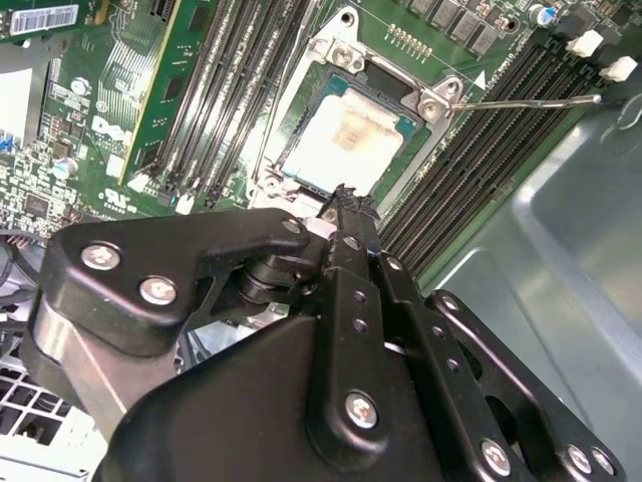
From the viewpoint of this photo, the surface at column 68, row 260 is 6.5cm away.
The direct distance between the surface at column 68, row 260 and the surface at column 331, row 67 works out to 14.1cm.
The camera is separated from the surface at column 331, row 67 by 17.2cm.
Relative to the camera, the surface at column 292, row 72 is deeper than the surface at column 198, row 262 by 9.4cm.
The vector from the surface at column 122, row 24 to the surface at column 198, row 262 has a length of 14.0cm.
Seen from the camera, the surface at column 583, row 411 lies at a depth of 13.4cm.
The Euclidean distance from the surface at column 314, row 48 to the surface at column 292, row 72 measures 1.4cm.
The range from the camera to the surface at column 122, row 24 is 16.7cm.
